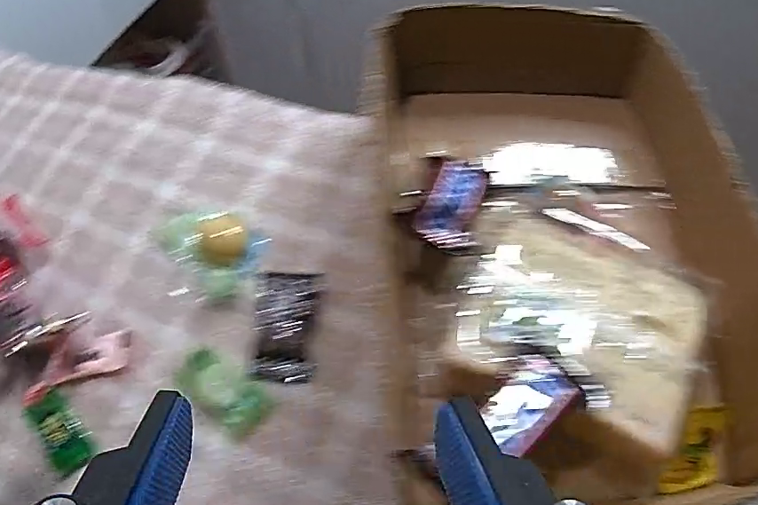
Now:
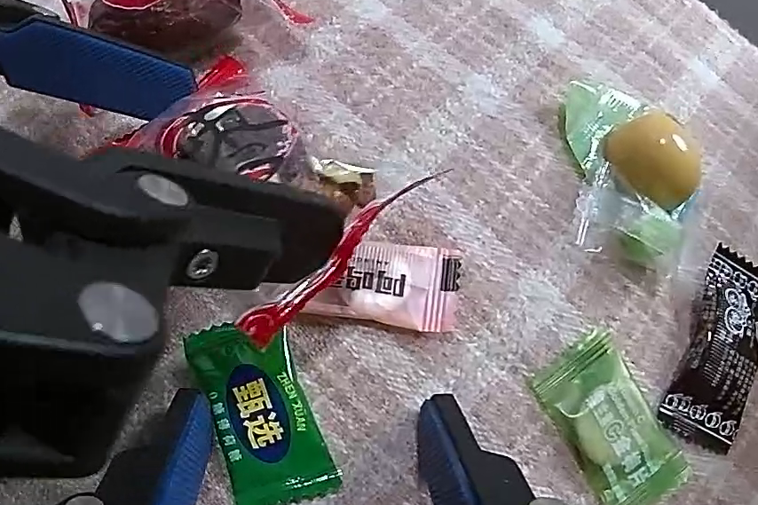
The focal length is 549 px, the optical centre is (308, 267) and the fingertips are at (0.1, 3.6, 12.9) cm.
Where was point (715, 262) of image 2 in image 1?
[267, 282]
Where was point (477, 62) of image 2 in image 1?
[130, 228]
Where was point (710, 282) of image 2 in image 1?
[261, 296]
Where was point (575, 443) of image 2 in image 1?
[200, 402]
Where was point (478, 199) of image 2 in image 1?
[136, 300]
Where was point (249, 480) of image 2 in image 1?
[61, 462]
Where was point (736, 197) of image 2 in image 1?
[292, 234]
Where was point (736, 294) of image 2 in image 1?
[278, 295]
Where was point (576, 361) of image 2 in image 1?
[194, 361]
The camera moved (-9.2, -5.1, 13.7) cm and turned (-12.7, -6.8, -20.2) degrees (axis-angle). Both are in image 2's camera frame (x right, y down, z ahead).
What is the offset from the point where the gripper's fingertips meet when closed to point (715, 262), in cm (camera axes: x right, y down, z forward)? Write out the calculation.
In image 1: (267, 282)
Lens distortion: too large to triangulate
Depth: about 11.8 cm
Right of the camera: about 11.0 cm
Down from the camera: about -0.1 cm
Offset = (right, down, depth) - fingertips = (11.0, -0.1, 11.8) - (0.1, 3.6, 12.9) = (10.9, -3.7, -1.1) cm
Between the fingers? no
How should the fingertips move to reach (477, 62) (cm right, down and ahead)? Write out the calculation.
In image 1: (130, 228)
Lens distortion: too large to triangulate
Depth: about 15.4 cm
Right of the camera: about 5.2 cm
Down from the camera: about -6.3 cm
Offset = (right, down, depth) - fingertips = (5.2, -6.3, 15.4) - (0.1, 3.6, 12.9) = (5.1, -9.9, 2.5) cm
Between the fingers? no
